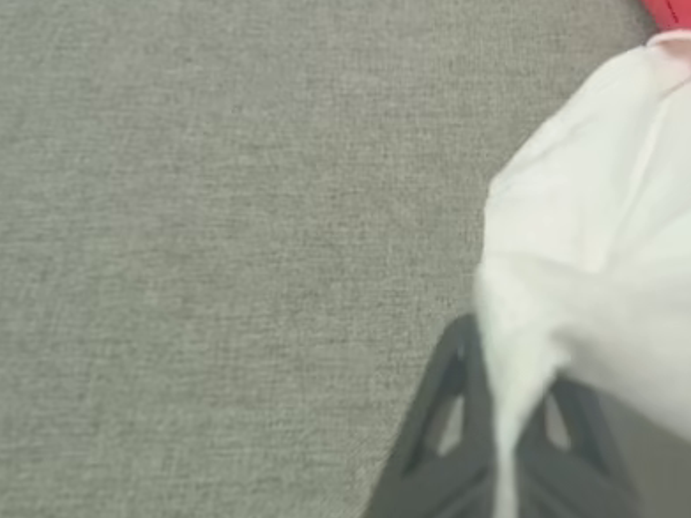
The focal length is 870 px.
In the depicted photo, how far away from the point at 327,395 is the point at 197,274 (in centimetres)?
4.8

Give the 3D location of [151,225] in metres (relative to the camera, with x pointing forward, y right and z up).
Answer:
(0.230, -0.047, 0.008)

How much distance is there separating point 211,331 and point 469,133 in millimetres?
88

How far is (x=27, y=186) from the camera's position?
24.4 centimetres

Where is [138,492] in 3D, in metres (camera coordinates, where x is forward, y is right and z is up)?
(0.185, -0.041, -0.047)

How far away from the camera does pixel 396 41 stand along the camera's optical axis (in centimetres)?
27.0

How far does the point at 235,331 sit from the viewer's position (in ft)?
0.67

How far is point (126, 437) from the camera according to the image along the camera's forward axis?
193 mm

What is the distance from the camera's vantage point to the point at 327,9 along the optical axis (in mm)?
286

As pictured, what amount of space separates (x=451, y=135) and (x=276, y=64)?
2.43 inches

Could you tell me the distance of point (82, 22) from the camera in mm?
294

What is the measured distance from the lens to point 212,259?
22.0 centimetres

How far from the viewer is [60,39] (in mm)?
288

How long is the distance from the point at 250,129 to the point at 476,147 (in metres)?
0.06

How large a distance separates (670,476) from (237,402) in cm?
9.3

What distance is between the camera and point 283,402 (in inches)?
7.57

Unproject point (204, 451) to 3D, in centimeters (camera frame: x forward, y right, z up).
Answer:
(18.8, -2.9, -4.0)

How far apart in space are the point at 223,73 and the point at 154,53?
0.03 meters
